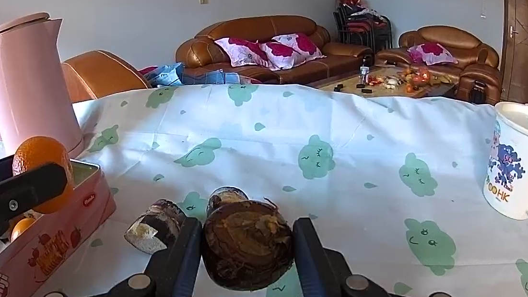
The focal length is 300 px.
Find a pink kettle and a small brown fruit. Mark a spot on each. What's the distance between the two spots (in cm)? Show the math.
Pink kettle: at (29, 97), depth ≈ 32.8 cm
Small brown fruit: at (248, 238), depth ≈ 10.9 cm
Gap across the image ≈ 32.2 cm
Depth gap = 32.8 − 10.9 = 21.9 cm
Total distance = √(gap across the image² + depth gap²) = √(32.2² + 21.9²) = 38.9 cm
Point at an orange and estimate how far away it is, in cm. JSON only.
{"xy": [38, 151], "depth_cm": 14.0}
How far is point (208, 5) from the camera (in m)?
2.78
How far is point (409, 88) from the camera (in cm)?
164.5
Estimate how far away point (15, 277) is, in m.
0.16
